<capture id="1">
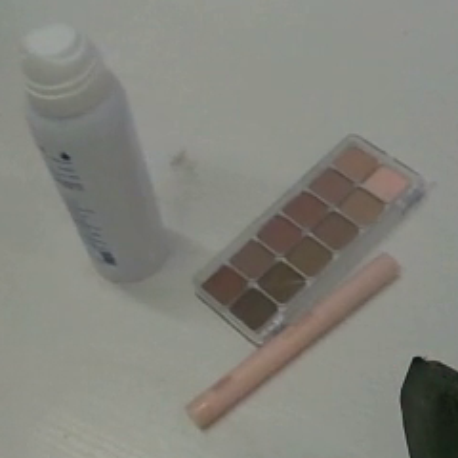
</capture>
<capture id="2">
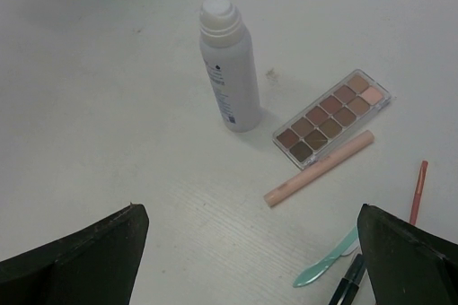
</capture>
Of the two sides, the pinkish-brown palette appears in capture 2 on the right.
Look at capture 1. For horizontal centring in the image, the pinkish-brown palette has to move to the left.
